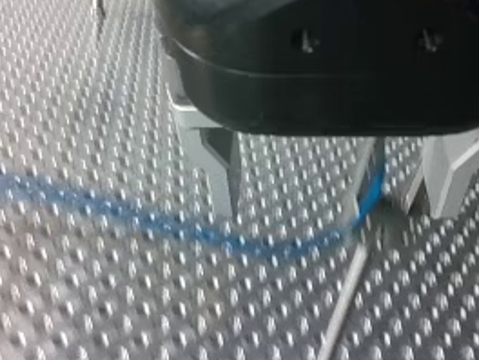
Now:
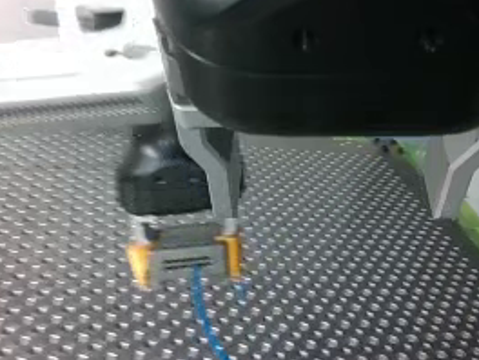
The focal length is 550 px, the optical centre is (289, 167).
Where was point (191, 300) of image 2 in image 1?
hidden
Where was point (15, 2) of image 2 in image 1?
out of view
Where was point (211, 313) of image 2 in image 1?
hidden
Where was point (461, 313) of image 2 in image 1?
out of view
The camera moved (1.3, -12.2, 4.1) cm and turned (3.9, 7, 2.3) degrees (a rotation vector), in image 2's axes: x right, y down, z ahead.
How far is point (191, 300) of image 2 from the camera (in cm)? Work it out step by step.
Same point in image 1: hidden, so can't triangulate
Depth ~ 47.7 cm
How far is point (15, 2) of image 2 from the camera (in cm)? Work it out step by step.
Same point in image 1: out of view, so can't triangulate
Depth ~ 103.3 cm
